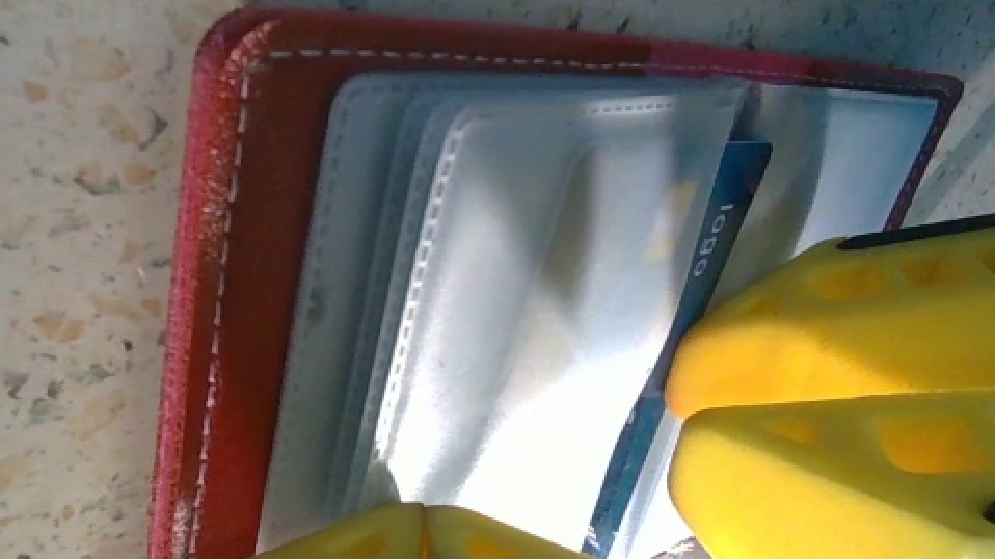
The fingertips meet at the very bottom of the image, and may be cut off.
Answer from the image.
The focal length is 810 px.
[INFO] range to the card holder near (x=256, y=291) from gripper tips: 41 mm
